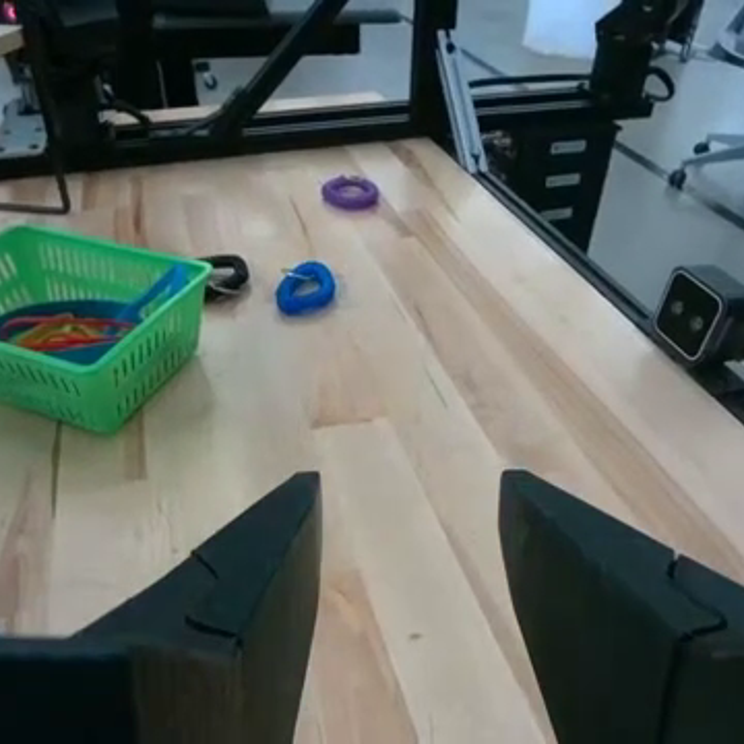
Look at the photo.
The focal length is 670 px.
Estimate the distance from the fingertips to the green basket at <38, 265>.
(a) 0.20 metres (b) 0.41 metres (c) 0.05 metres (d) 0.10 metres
b
